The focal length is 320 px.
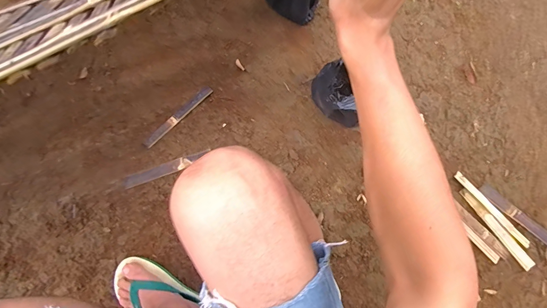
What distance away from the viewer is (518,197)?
29.00 inches

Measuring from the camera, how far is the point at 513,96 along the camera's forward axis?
78.7 centimetres

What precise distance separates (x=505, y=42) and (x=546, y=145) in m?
0.278

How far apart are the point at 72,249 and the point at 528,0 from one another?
1.287 metres

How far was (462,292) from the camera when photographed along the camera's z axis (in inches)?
9.90

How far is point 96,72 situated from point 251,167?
0.709 meters

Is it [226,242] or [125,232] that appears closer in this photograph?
[226,242]

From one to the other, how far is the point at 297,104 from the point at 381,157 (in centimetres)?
52.0

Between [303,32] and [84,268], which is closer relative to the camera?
[84,268]

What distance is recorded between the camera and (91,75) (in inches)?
32.71

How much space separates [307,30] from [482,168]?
1.795 ft

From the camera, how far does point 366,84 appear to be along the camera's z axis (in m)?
0.294

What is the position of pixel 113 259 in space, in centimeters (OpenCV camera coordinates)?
(-36.0, 23.9, 72.3)

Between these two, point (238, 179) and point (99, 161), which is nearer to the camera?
point (238, 179)

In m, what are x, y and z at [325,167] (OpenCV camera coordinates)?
(0.124, 0.032, 0.759)

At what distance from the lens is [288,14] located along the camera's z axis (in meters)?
0.847

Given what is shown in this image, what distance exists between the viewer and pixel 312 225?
0.402m

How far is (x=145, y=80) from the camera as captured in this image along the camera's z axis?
832mm

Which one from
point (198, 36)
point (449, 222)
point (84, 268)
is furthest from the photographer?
point (198, 36)

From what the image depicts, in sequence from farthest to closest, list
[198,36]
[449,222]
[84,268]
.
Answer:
[198,36]
[84,268]
[449,222]

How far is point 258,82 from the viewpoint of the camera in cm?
82.2

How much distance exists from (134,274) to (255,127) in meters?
0.422

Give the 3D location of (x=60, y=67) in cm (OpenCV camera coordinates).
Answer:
(-58.1, -23.6, 87.6)
